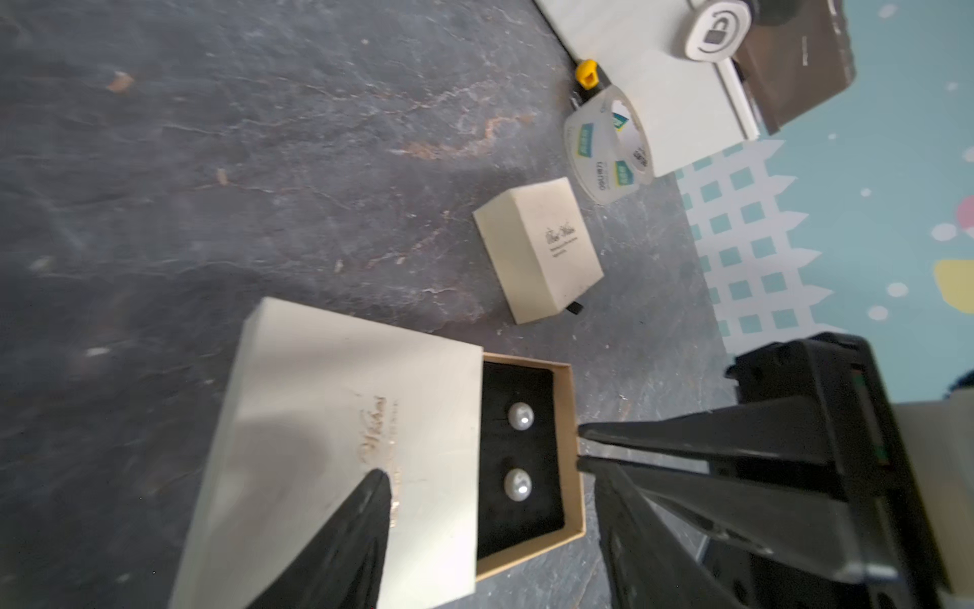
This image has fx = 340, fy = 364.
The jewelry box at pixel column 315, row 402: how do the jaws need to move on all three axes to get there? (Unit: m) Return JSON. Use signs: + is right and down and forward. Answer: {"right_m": -0.057, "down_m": -0.009, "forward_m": 0.022}
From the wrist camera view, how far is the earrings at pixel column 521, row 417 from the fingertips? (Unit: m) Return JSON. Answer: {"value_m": 0.089}
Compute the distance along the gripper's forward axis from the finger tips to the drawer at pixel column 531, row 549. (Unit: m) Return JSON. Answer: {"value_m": 0.032}
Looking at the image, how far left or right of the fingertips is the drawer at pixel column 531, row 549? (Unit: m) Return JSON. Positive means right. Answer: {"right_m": 0.019}
